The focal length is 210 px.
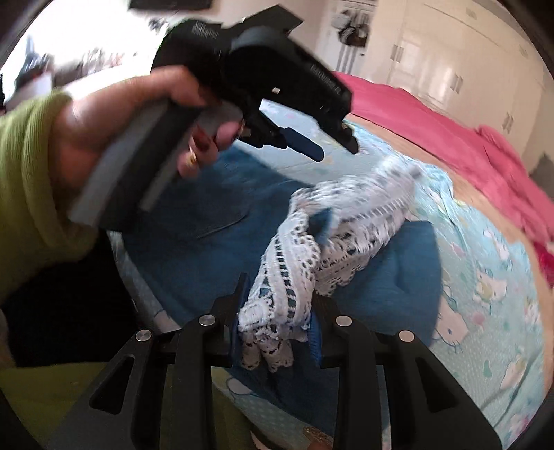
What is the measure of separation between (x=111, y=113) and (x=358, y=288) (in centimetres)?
19.9

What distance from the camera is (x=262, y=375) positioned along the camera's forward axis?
0.359 ft

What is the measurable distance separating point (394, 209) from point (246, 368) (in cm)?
14.6

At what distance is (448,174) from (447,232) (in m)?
0.384

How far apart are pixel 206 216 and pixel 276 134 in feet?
0.333

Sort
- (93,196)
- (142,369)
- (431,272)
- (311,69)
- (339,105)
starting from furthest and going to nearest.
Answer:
(431,272) > (339,105) > (311,69) > (93,196) > (142,369)

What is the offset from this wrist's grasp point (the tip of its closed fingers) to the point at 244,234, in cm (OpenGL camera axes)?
(-2.7, 3.1, -4.7)

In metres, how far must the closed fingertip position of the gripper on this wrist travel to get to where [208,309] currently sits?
0.050

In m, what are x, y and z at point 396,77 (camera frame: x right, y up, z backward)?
(1.454, 1.792, -1.742)

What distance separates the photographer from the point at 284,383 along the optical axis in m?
0.106

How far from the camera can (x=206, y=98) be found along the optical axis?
0.338 feet

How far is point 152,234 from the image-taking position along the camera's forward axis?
0.161 m

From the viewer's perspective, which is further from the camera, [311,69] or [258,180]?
[258,180]

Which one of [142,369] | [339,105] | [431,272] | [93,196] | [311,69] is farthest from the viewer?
[431,272]

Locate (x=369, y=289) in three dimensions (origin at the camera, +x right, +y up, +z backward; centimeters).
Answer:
(7.4, -4.9, -15.1)

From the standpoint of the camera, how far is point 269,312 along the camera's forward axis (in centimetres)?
8.4

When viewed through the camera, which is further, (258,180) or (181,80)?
(258,180)

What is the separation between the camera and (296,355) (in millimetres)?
118

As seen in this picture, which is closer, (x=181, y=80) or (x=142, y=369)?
(x=142, y=369)

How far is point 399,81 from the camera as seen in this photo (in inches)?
69.06

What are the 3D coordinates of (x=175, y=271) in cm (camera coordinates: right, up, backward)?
(-7.4, -3.3, -14.5)

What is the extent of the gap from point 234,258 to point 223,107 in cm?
10.9

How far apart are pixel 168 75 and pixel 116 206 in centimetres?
7.4

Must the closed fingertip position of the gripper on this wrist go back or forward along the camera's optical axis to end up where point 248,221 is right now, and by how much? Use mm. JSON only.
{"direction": "forward", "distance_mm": 58}

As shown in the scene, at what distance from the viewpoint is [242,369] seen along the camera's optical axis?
11.3 cm

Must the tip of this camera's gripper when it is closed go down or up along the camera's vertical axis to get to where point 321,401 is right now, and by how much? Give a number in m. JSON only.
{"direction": "down", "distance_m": 0.072}

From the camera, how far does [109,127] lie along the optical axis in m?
0.076
